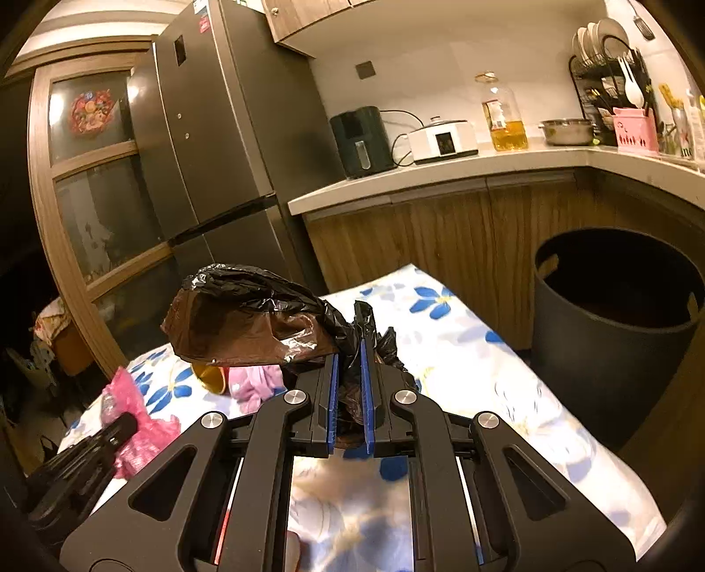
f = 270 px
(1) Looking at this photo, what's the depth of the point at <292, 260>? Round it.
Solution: 35 inches
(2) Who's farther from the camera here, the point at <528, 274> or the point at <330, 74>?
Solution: the point at <330, 74>
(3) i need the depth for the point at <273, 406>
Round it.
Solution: 3 inches
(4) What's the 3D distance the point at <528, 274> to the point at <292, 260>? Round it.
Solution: 31 inches
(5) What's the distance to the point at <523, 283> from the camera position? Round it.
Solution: 29 inches
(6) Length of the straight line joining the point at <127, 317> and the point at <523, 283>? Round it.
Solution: 64 inches
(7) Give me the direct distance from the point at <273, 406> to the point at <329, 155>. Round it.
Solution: 51 inches
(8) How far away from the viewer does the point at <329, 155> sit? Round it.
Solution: 47 inches
